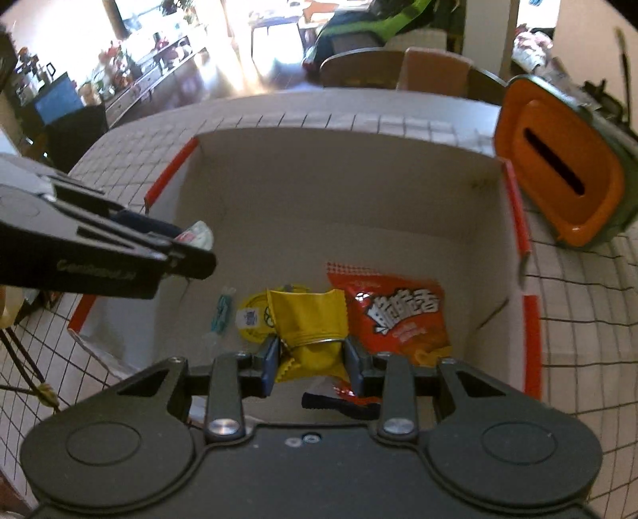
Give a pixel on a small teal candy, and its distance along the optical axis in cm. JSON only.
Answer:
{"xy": [221, 313], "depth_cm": 25.5}

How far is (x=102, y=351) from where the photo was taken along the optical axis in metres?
0.164

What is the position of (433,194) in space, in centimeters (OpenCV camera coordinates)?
(10.3, -6.7, 23.5)

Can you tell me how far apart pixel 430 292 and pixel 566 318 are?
0.543 feet

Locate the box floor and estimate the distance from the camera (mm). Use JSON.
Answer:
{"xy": [318, 226], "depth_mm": 298}

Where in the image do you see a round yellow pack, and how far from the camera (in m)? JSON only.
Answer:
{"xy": [252, 314], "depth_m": 0.247}

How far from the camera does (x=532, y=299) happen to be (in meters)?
0.130

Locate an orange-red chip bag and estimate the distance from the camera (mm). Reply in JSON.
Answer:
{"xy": [398, 314], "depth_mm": 193}

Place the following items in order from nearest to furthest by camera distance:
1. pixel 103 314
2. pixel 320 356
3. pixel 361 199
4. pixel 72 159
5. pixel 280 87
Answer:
pixel 320 356
pixel 103 314
pixel 361 199
pixel 72 159
pixel 280 87

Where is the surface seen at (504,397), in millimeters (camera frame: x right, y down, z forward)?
(50, 33, 62)

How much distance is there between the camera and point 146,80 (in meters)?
2.289

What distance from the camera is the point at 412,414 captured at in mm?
61

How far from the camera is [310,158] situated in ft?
0.802

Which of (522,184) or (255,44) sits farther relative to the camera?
(255,44)

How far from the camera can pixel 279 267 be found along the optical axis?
10.97 inches

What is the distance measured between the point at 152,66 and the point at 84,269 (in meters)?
3.632

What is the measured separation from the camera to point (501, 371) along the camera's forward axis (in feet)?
0.464

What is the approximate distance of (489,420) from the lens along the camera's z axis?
0.054 metres

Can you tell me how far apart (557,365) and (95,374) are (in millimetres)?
463

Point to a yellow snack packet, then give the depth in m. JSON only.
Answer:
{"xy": [309, 327], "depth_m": 0.137}

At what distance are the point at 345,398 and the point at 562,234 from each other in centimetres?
27.8

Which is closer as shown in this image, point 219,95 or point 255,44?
point 219,95
